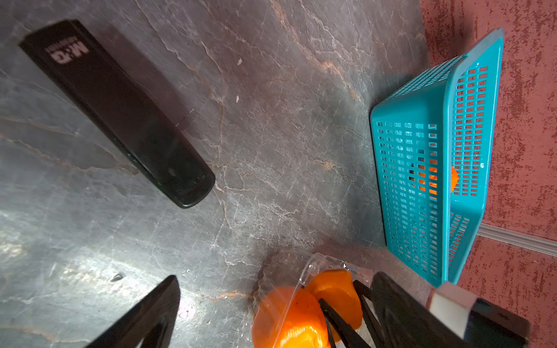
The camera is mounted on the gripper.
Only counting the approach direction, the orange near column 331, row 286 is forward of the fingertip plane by 7.7 cm.
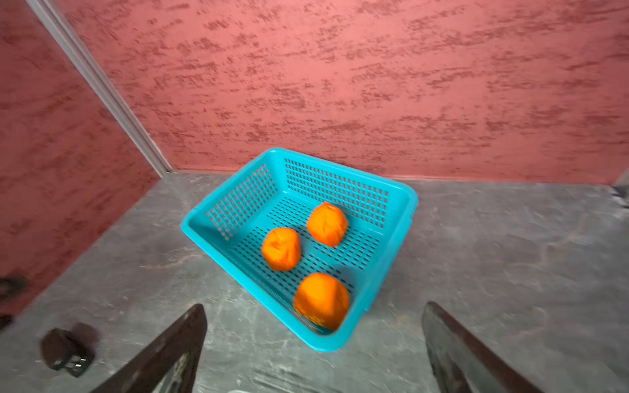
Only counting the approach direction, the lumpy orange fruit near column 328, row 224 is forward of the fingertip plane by 27.4 cm.
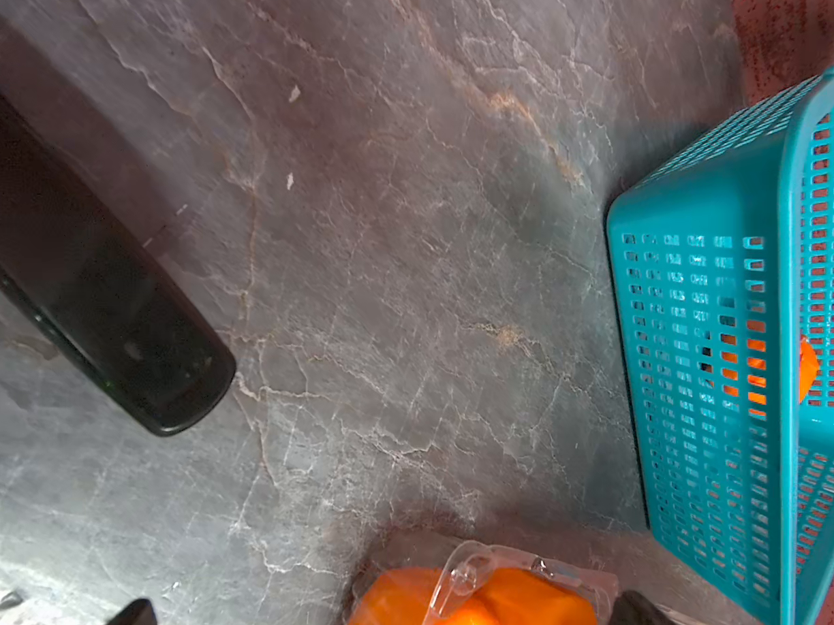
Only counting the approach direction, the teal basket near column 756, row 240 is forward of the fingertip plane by 15.6 cm.
